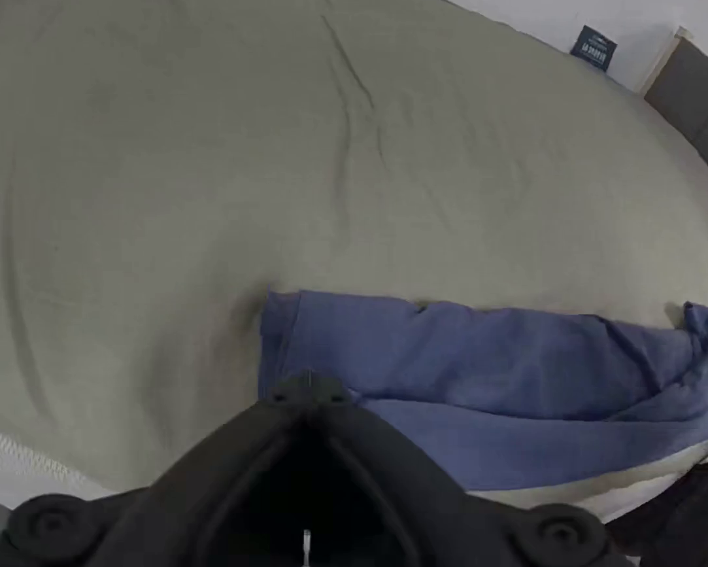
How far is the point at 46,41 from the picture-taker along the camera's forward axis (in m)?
0.30

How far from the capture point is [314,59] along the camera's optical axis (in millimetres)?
406

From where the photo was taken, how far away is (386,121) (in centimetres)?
37.2

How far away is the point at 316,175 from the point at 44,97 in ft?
1.00

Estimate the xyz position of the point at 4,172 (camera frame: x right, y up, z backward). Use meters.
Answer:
(-0.297, 0.082, -0.209)

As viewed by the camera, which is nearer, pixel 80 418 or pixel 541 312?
pixel 80 418

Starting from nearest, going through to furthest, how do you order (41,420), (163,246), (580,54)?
(41,420)
(163,246)
(580,54)

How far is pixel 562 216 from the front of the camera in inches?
15.23

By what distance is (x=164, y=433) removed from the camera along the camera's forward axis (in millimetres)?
181

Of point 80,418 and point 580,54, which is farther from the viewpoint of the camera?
point 580,54

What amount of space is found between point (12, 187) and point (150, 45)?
258 mm

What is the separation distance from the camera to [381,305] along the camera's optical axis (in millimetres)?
248

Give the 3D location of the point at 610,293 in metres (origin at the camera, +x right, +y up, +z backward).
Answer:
(0.281, -0.022, -0.349)

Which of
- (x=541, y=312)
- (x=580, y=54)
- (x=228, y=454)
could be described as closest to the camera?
(x=228, y=454)

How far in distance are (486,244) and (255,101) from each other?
26.5 centimetres

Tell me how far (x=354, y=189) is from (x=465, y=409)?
19.4 cm

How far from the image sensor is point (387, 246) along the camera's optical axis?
28.7cm

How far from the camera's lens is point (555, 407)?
0.24 metres

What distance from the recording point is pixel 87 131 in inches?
10.07

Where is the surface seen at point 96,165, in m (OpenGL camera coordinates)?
(-0.210, 0.090, -0.243)

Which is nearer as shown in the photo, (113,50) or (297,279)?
(297,279)

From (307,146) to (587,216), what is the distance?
352 millimetres

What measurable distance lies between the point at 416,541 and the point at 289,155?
0.30 m
